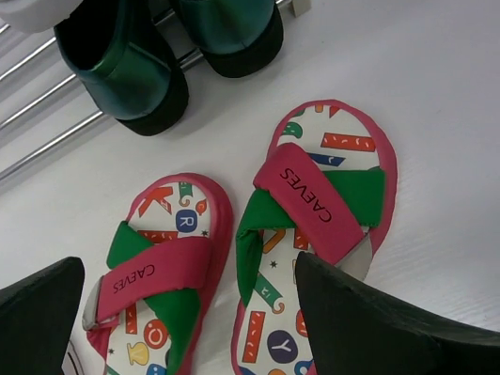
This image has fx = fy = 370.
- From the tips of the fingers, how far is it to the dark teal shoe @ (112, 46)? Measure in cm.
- about 19 centimetres
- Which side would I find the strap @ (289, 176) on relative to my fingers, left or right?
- right
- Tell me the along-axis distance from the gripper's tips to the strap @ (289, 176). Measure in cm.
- about 11 centimetres
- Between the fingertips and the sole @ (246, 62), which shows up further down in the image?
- the fingertips
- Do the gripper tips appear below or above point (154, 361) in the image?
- above
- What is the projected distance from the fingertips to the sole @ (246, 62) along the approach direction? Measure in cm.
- about 23 centimetres
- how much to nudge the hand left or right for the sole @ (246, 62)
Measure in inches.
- right: 2 inches
